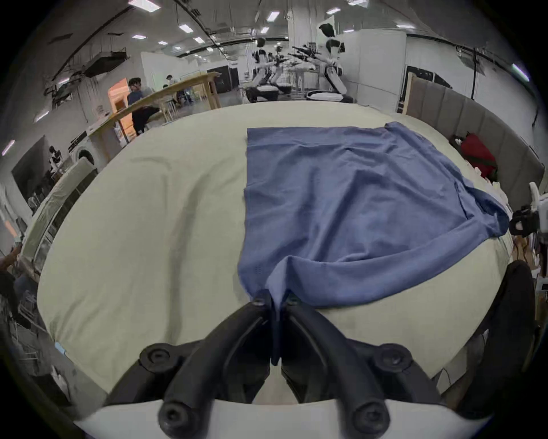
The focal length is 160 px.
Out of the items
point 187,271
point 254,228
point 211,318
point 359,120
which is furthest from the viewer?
point 359,120

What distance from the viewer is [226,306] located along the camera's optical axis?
131 mm

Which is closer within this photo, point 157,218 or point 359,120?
point 157,218

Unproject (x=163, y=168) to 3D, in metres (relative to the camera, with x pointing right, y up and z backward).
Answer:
(-0.262, 0.122, -0.316)

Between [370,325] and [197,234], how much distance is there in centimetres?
21.6

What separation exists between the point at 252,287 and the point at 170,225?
0.144m

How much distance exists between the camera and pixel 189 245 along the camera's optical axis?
0.174 metres

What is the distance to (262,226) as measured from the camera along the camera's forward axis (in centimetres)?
19.0

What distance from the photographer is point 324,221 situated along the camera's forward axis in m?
0.201

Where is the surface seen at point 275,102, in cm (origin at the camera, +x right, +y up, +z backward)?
(0.7, 66.6, -76.6)

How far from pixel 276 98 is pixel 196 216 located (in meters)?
3.819

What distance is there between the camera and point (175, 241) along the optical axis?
0.581 ft

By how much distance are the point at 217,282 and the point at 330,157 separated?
291 mm

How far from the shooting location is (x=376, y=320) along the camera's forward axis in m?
0.121

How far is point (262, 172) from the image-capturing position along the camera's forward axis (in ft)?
0.859

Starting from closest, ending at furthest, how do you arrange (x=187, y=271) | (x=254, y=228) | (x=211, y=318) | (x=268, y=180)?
(x=211, y=318) < (x=187, y=271) < (x=254, y=228) < (x=268, y=180)

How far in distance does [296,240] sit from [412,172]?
12.48 inches

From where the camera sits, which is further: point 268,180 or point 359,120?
point 359,120

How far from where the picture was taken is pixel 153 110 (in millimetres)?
1767

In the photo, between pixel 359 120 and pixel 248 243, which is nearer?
pixel 248 243

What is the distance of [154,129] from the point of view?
745 millimetres

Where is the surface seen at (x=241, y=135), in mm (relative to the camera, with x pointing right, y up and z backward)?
(-88, 230, -398)

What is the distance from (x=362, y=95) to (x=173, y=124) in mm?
3230
